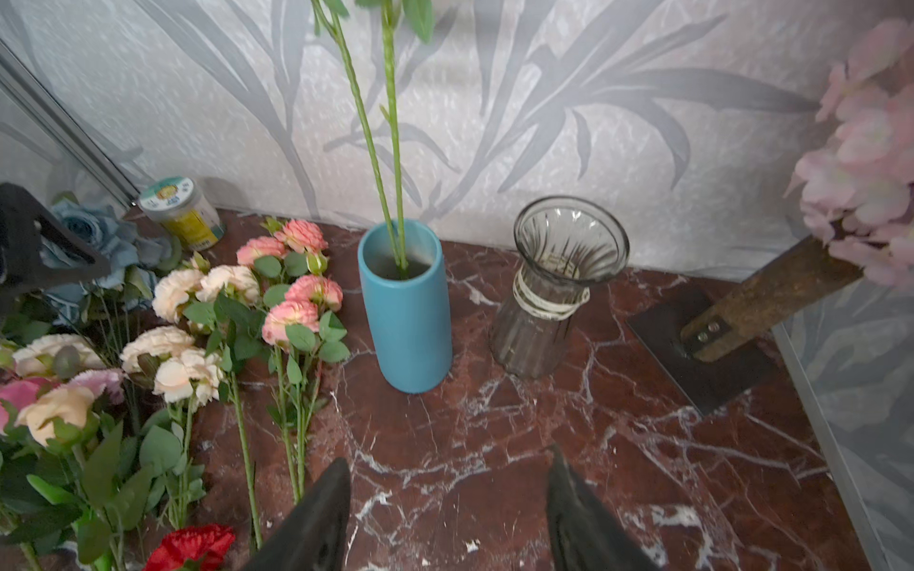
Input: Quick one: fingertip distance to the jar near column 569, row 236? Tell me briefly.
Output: The separation between the fingertips and the jar near column 569, row 236 measures 27.5 cm.
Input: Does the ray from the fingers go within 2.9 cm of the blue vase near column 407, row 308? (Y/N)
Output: N
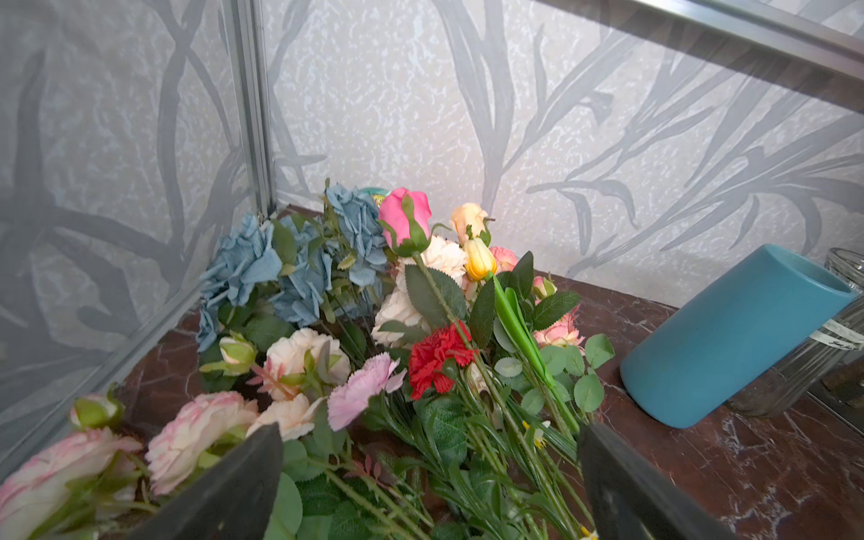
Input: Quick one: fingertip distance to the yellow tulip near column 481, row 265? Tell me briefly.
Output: The separation between the fingertips and the yellow tulip near column 481, row 265 measures 23.6 cm.
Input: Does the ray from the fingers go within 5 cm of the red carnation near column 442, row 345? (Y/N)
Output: N
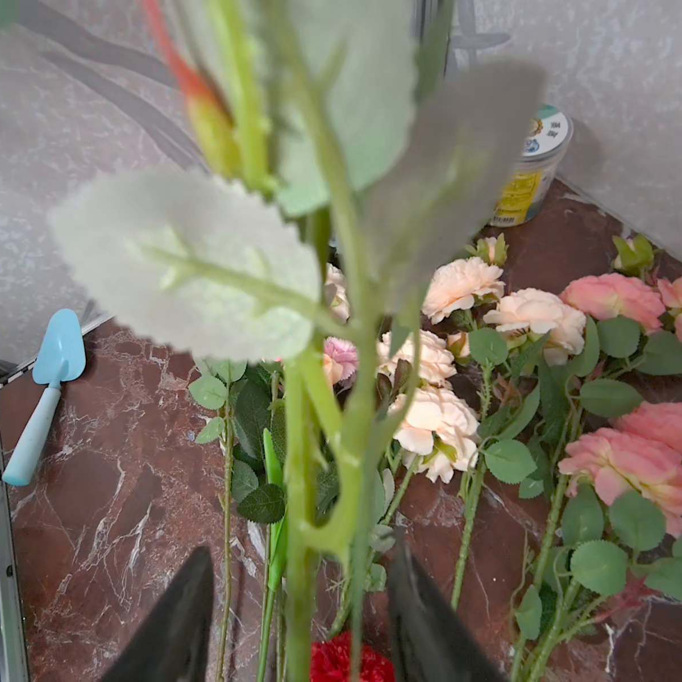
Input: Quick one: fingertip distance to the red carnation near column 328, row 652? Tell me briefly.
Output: The separation between the fingertips and the red carnation near column 328, row 652 measures 24.2 cm.
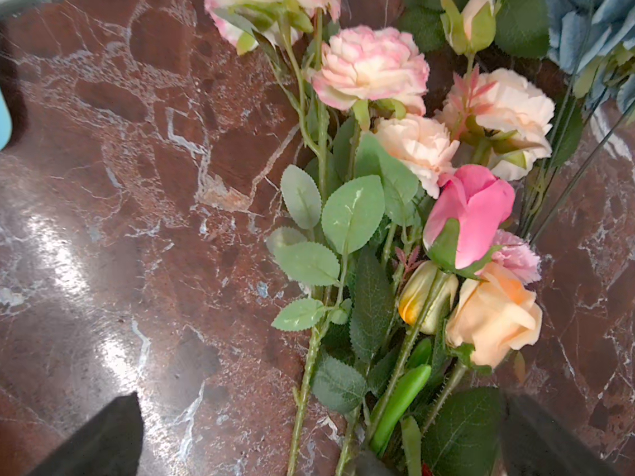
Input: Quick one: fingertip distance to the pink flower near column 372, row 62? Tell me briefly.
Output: The separation between the fingertips and the pink flower near column 372, row 62 measures 16.2 cm.
